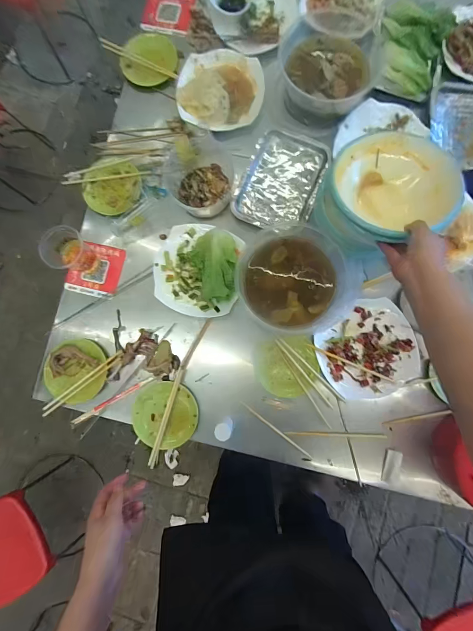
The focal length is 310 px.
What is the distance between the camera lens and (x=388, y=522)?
1107 millimetres

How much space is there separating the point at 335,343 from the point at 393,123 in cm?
54.2

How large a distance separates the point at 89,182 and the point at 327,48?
62.7 cm

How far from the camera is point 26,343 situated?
4.484 ft

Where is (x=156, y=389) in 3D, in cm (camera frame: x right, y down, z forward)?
(-18.1, 16.9, 69.5)

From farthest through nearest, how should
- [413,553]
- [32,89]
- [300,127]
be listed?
[32,89] → [413,553] → [300,127]

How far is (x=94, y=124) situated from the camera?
1.331 metres

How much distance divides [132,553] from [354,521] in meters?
0.833

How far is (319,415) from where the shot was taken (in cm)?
67.5

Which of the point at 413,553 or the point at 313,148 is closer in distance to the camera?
the point at 313,148

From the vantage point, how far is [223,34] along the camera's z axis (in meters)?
0.755

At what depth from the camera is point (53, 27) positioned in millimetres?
1190

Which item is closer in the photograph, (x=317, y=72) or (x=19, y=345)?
(x=317, y=72)

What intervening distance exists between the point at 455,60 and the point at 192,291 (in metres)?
0.829

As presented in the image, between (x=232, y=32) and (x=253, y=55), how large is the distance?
0.075 meters

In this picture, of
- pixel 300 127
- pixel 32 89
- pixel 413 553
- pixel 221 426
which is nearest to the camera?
pixel 221 426

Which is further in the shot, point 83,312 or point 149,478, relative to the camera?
point 149,478

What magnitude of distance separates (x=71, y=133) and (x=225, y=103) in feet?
3.007

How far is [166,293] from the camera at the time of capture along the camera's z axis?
70.8 centimetres

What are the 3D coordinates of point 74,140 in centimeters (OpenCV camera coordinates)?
(-69.1, -74.4, 130.3)

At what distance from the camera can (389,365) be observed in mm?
681

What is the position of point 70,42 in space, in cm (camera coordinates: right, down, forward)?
(-67.4, -110.7, 124.1)

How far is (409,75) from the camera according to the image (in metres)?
0.721
